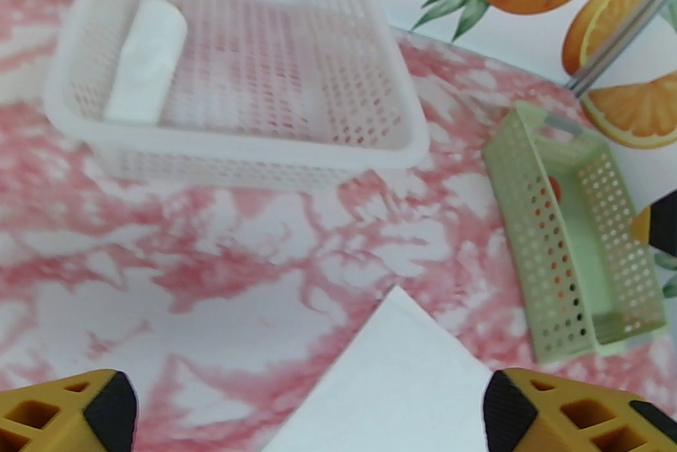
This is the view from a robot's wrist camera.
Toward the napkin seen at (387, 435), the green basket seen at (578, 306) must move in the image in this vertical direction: down.
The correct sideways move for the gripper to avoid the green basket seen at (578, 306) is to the left.
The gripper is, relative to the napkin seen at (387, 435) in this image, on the left.
